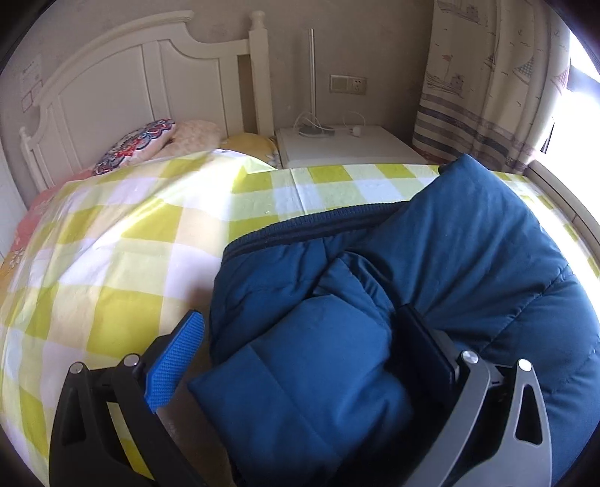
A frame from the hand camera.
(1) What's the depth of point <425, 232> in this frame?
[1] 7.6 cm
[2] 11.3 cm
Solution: 2
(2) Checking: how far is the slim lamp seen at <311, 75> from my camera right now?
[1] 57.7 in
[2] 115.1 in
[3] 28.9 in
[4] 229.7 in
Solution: 3
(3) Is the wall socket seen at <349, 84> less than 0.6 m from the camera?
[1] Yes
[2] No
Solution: 2
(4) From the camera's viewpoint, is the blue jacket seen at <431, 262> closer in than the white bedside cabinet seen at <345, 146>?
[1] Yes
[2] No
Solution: 1
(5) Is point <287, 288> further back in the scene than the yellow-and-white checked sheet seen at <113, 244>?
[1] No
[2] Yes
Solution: 1
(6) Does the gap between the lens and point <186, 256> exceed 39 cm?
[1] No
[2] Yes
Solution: 1
